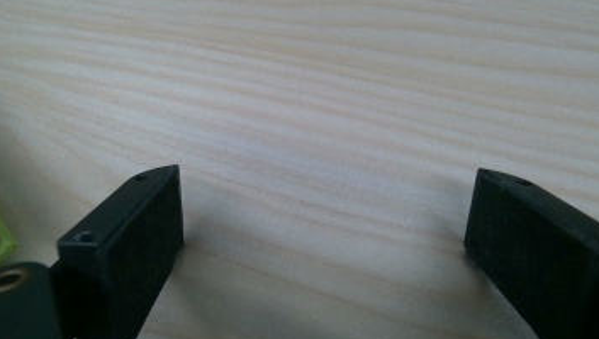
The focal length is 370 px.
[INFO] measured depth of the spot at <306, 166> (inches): 4.5
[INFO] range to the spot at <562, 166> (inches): 4.6
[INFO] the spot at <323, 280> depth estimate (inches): 3.8
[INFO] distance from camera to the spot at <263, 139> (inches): 4.6
